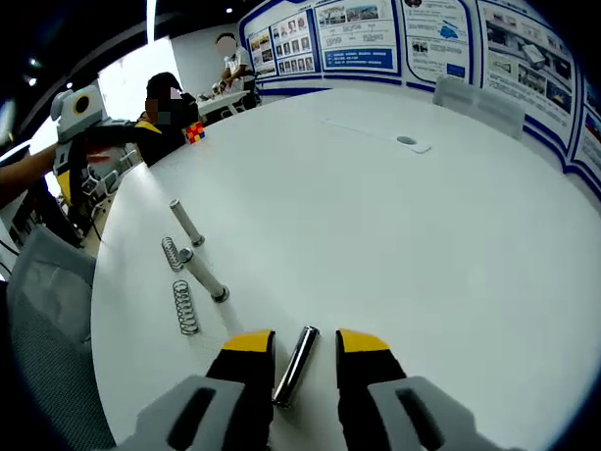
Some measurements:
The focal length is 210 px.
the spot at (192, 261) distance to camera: 12.3 cm
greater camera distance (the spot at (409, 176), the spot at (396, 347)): the spot at (409, 176)
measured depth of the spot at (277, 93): 334.2 cm
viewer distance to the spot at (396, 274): 15.1 cm
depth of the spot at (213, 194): 28.3 cm
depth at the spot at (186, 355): 12.2 cm
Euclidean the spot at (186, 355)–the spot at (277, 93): 415.5 cm
